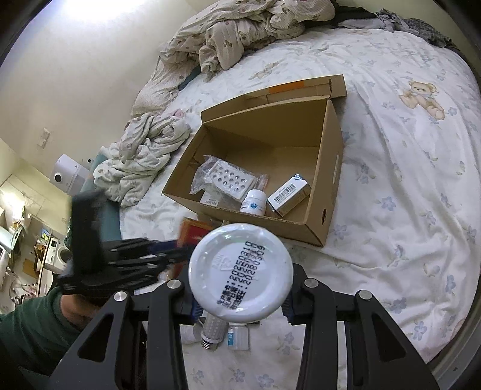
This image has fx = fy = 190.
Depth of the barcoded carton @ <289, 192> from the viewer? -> Somewhere near 26.5 centimetres.
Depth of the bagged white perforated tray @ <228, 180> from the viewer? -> Somewhere near 34.0 centimetres.
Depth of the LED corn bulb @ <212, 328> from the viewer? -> Somewhere near 21.3 centimetres.
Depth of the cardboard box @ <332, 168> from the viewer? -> Somewhere near 21.5 centimetres.
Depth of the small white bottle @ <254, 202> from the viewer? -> Somewhere near 27.4 centimetres.
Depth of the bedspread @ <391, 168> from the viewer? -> Somewhere near 19.6 centimetres.
